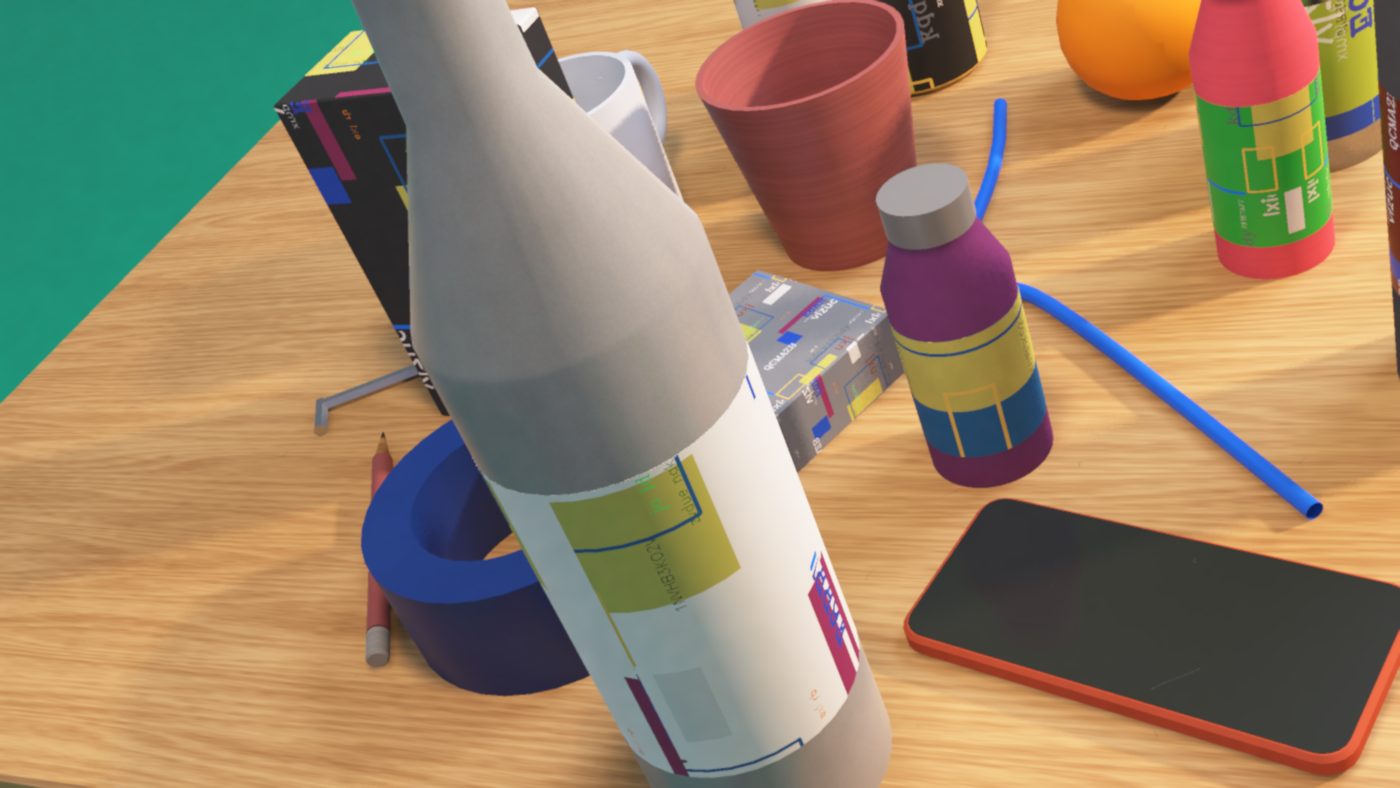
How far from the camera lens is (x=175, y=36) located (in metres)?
4.035

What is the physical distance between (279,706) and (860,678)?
0.243 meters

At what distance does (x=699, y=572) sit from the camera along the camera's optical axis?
1.257ft

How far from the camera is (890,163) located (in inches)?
25.54

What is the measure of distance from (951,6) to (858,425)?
10.42 inches

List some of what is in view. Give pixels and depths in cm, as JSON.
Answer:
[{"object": "hex key", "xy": [359, 395], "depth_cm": 72.1}, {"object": "cup", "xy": [820, 136], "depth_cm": 62.5}]

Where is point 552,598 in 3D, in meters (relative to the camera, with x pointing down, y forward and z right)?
(0.054, 0.407, -0.039)

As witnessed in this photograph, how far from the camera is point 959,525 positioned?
532mm

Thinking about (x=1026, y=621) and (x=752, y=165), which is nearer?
(x=1026, y=621)

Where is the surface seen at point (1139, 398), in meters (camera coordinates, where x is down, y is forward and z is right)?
(0.002, 0.553, 0.158)

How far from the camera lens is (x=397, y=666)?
1.866 feet

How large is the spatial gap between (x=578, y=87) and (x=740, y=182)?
0.093 m

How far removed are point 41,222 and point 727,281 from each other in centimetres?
299.0

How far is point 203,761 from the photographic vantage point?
56.2 cm

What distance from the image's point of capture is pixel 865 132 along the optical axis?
0.631 metres

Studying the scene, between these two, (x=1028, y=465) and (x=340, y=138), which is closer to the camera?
(x=1028, y=465)

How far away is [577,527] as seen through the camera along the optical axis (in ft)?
1.222

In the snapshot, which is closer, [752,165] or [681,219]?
[681,219]
